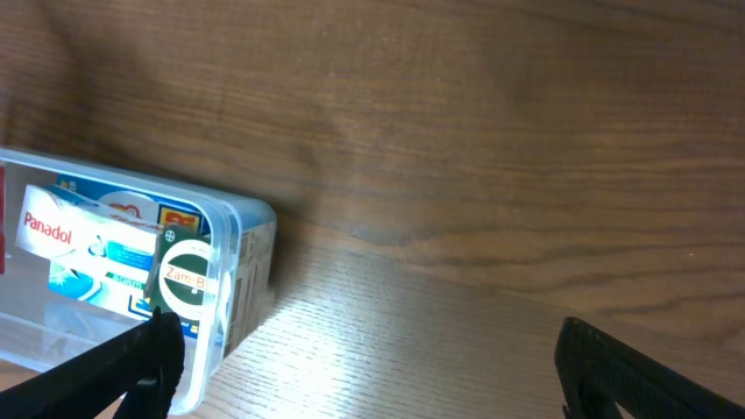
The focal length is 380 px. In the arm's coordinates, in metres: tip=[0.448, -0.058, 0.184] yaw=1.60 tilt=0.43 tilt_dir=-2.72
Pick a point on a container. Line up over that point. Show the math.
Container: pixel (55, 325)
Going straight down, the gripper lands at: (414, 244)
Offset right in the image ≈ -0.311 m
Offset up in the image ≈ -0.077 m
Image right, in the arm's axes = (cos(yaw), sin(yaw)) = (cos(1.60), sin(1.60)) = (-0.029, 1.000)
Image up, in the arm's axes = (-sin(yaw), cos(yaw)) = (-1.000, -0.029)
Move = offset right × image right + offset up × image up = -0.311 × (-0.029, 1.000) + (-0.077) × (-1.000, -0.029) = (0.086, -0.309) m
New position = tip + move = (0.448, -0.058) + (0.086, -0.309) = (0.534, -0.367) m
Distance to move = √(0.086² + (-0.309)²) = 0.321 m
Already lined up (within 0.02 m)? 0.321 ≥ 0.02, so no
